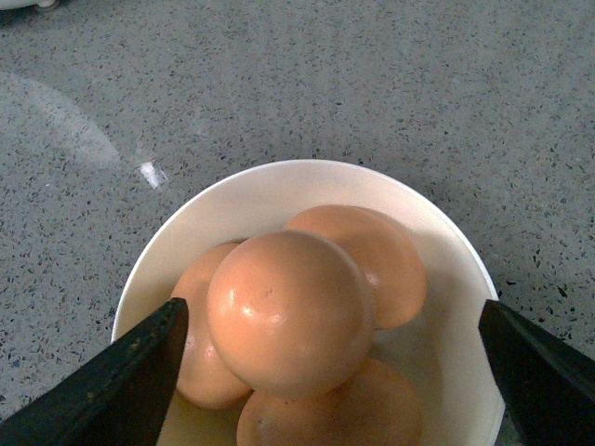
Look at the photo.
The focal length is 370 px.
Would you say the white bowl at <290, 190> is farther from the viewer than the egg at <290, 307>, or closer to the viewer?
Farther.
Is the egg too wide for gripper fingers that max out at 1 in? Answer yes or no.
Yes.
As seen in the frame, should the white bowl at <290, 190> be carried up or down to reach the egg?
Down.
